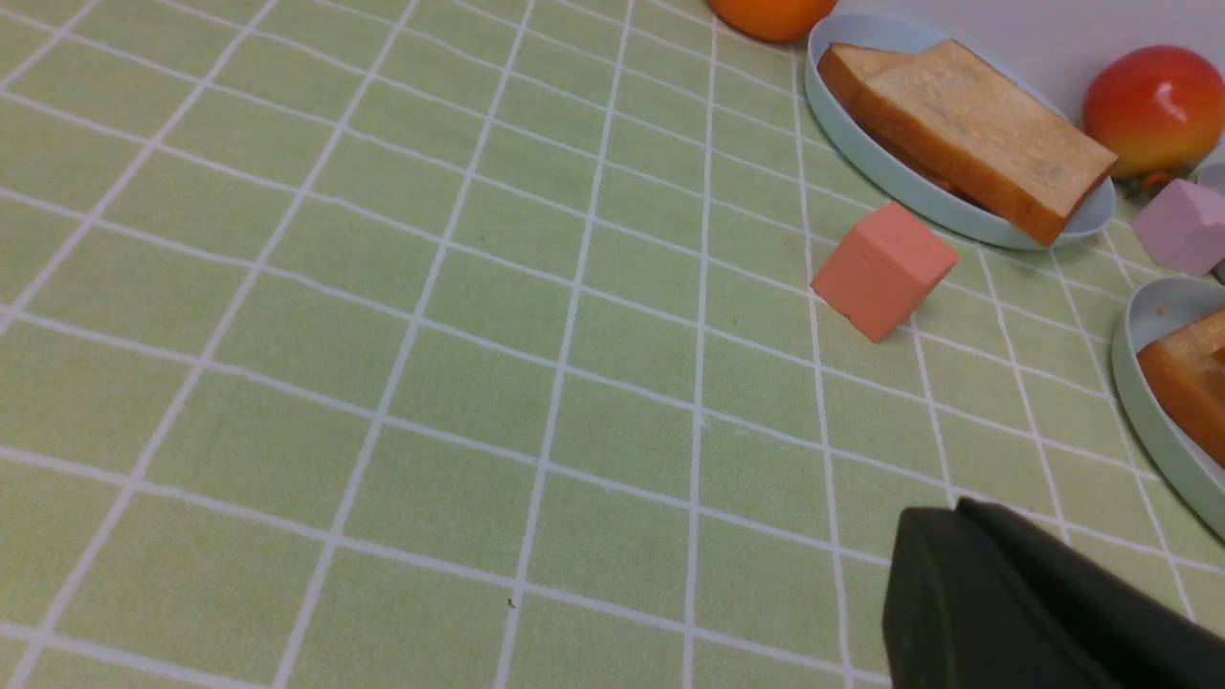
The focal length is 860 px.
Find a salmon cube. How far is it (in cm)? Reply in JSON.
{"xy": [885, 269], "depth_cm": 33.5}
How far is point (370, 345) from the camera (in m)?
0.271
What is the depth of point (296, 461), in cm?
23.5
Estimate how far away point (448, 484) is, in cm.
24.7
